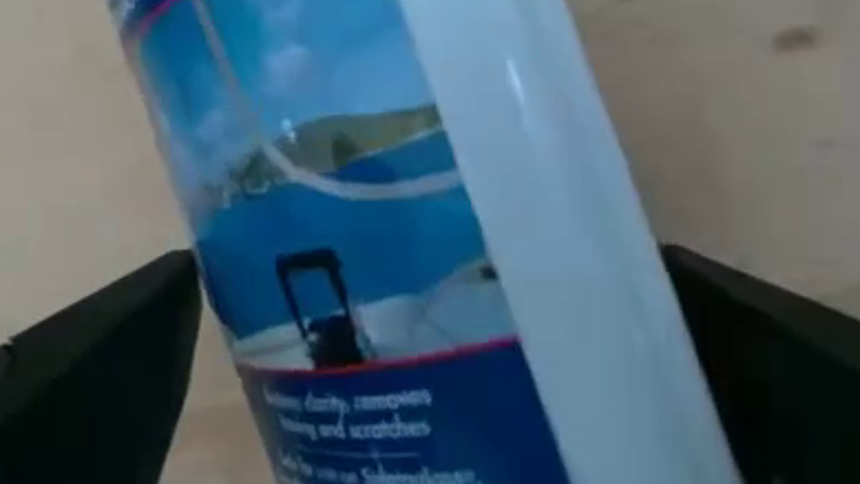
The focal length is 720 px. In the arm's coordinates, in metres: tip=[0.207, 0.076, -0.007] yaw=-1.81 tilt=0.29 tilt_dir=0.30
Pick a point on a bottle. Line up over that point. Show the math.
Bottle: at (443, 301)
Going straight down, the gripper lands at: (419, 271)
Gap right in the picture ≈ 0.005 m
Gap up in the picture ≈ 0.008 m (measured parallel to the ground, though from here the point appears below the landing spot)
Picture right, in the arm's axes = (cos(yaw), sin(yaw)) = (cos(-1.81), sin(-1.81)) = (-0.237, -0.972)
Picture up, in the arm's axes = (-sin(yaw), cos(yaw)) = (0.972, -0.237)
Move = gap right * picture right + gap up * picture up = 0.005 * (-0.237, -0.972) + 0.008 * (0.972, -0.237) = (0.007, -0.007) m
Target = tip + move = (0.207, 0.076) + (0.007, -0.007) = (0.214, 0.069) m
Distance to move = sqrt(0.007^2 + (-0.007)^2) = 0.010 m
Lined up before moving (within 0.02 m)? 0.010 < 0.02, so yes
